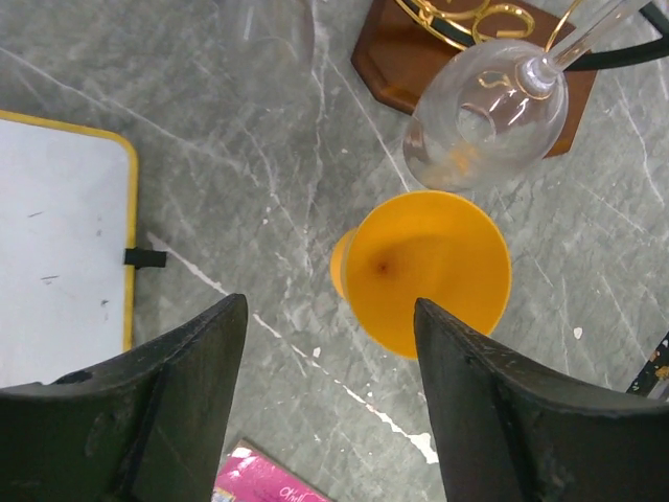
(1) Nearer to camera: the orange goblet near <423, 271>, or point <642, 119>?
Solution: The orange goblet near <423, 271>.
